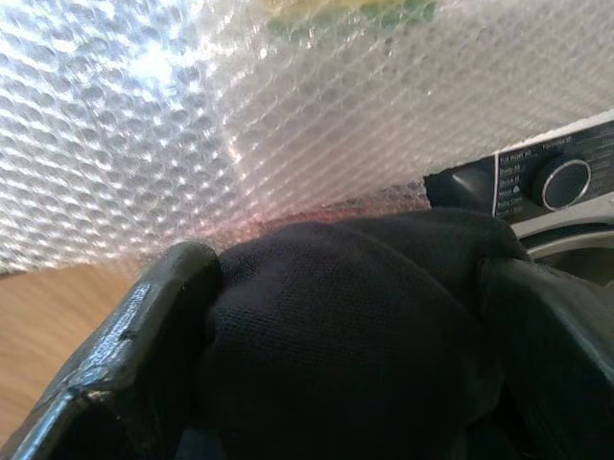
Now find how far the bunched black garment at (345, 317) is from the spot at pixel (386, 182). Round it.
14 cm
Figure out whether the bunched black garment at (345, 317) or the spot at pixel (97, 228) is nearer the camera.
The bunched black garment at (345, 317)
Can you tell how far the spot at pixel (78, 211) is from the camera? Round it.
17 cm
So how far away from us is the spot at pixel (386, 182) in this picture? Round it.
21 cm
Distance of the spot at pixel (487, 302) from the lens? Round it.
9 cm
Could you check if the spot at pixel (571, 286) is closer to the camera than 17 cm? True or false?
True
